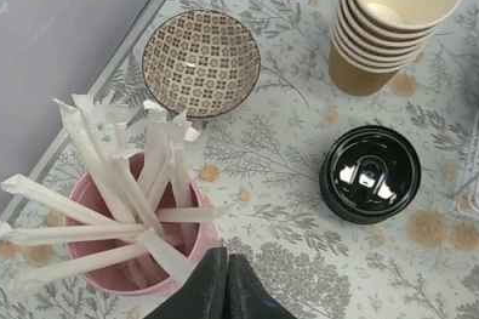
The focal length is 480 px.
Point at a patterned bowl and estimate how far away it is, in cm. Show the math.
Position in the image: (201, 56)
Edge pixels: (147, 44), (255, 82)
Span in the image = sqrt((255 - 147)^2 + (82 - 44)^2) = 114 px
Actual span: about 11.7 cm
Distance from the camera = focal length * actual span / span in the image = 480 * 11.7 / 114 = 49.3 cm
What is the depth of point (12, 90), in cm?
46.4
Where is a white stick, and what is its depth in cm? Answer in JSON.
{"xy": [18, 183], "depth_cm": 30.5}
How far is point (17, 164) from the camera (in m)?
0.536
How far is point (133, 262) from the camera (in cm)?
38.2
